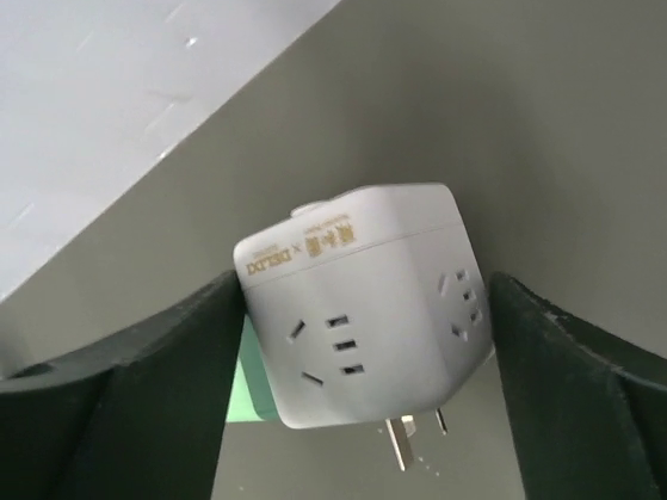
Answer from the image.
A gripper closing on the white socket adapter needs an opening of about 6 cm.
